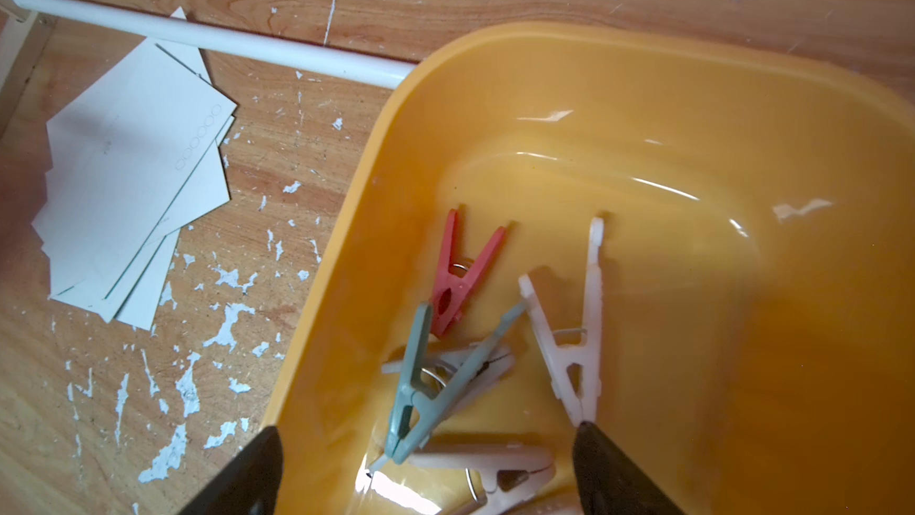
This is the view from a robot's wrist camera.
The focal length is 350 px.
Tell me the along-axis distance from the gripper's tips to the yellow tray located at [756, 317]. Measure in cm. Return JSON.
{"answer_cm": 4.8}

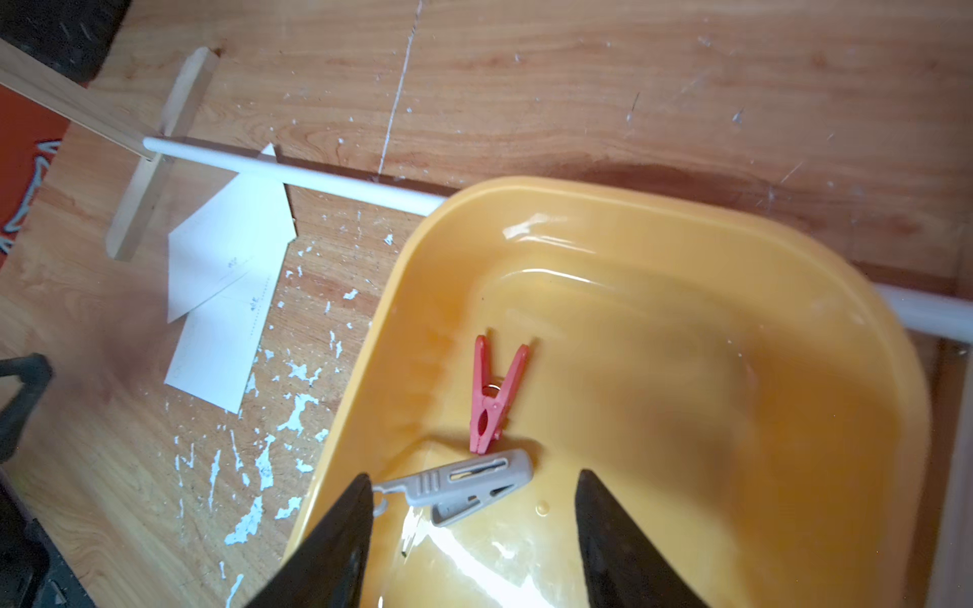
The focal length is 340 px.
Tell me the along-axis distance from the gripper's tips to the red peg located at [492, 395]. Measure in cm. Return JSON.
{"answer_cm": 7.8}

